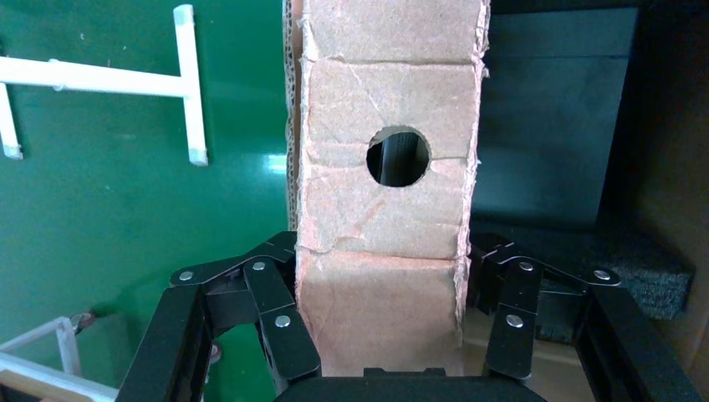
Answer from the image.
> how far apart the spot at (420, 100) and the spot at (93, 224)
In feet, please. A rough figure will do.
6ft
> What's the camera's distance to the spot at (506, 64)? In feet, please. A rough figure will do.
1ft
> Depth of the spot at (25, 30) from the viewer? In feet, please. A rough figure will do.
5ft
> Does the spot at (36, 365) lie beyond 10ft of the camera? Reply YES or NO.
NO
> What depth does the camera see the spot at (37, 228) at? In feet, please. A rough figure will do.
6ft
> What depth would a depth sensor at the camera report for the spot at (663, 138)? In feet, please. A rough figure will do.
1ft
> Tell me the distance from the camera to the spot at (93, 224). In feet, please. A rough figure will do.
5ft
